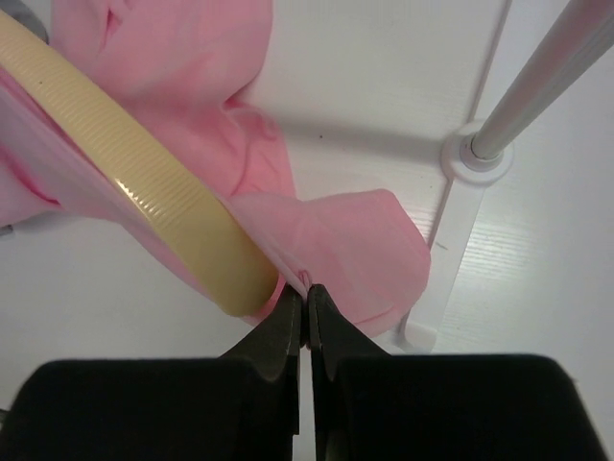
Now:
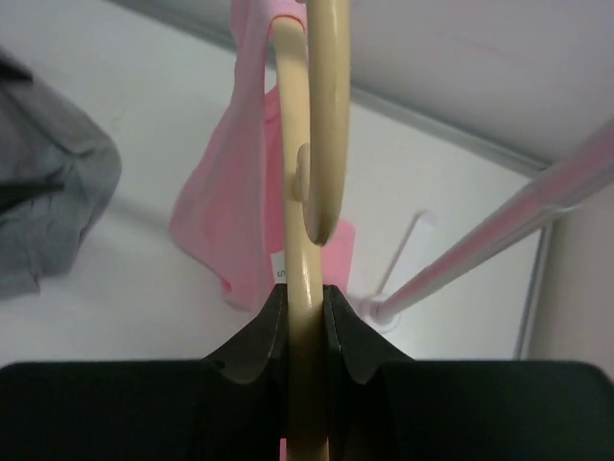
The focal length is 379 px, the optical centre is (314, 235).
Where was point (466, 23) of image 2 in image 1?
out of view
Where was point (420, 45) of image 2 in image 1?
out of view
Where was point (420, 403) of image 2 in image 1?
on the gripper
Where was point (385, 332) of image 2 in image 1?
[489, 184]
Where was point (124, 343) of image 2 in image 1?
[122, 275]
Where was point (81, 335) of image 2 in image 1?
[70, 276]
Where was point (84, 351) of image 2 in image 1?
[80, 295]
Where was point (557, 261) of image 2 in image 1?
out of view
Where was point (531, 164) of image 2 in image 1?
out of view
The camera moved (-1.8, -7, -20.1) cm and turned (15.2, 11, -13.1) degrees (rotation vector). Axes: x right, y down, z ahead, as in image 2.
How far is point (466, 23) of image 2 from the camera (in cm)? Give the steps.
Same point in image 1: out of view, so can't triangulate
Depth by eye ≈ 55.2 cm
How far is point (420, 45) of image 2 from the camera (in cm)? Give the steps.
Same point in image 1: out of view, so can't triangulate
Depth by eye ≈ 61.3 cm
